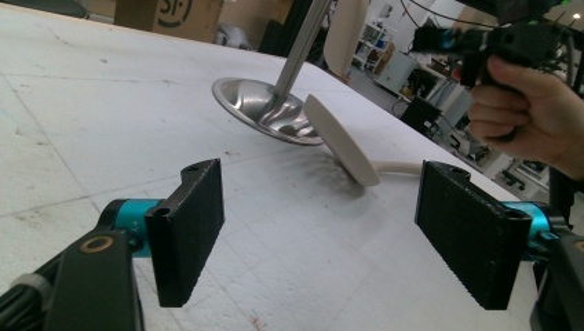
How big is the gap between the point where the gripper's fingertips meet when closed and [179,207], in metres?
0.059

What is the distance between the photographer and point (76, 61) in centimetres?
25.4

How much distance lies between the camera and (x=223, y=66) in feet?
1.357

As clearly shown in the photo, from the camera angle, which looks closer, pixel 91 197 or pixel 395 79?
pixel 91 197

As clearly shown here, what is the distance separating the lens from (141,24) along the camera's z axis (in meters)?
1.556

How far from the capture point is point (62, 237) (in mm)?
130

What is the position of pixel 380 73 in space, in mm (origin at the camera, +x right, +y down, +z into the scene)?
(1286, -1326, 4328)

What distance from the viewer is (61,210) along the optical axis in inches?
5.49

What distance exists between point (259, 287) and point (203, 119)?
0.167 meters

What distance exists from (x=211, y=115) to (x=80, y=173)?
136 millimetres

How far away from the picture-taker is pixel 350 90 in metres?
0.667

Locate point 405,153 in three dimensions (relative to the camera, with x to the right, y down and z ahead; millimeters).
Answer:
(176, -18, 462)

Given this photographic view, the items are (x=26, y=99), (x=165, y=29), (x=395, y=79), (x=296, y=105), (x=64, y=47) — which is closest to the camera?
(x=26, y=99)

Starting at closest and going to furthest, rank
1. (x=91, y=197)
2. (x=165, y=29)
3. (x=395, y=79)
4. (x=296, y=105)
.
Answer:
1. (x=91, y=197)
2. (x=296, y=105)
3. (x=165, y=29)
4. (x=395, y=79)

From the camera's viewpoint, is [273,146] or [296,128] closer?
[273,146]

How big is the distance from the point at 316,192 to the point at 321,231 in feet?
0.149

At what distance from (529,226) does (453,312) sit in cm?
17.6

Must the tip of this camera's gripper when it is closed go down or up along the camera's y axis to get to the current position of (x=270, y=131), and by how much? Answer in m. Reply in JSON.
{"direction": "up", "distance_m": 0.041}

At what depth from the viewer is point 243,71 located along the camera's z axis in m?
0.434

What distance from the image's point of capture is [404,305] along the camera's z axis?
0.619 feet

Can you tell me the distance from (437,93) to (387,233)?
347.6 cm

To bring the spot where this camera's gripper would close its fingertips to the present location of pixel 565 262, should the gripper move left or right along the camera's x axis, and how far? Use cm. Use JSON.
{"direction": "right", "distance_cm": 4.5}

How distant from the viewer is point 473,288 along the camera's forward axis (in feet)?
0.243

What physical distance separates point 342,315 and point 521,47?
28.7cm

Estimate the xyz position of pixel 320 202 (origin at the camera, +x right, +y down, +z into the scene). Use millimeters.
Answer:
(23, 30, 243)

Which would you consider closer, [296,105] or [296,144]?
[296,144]

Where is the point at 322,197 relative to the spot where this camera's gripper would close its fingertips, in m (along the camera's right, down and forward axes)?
(0.016, 0.020, 0.136)
